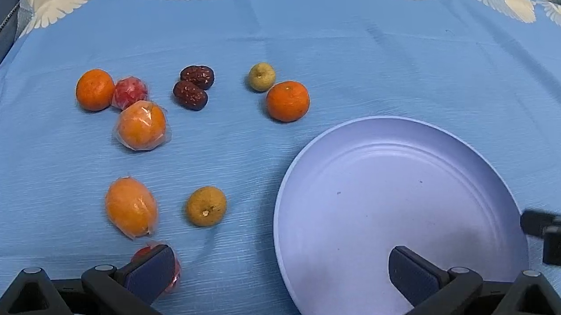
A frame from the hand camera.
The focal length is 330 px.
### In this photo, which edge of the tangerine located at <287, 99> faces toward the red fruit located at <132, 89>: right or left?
left

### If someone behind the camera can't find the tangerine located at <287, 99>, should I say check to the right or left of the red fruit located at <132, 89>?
right

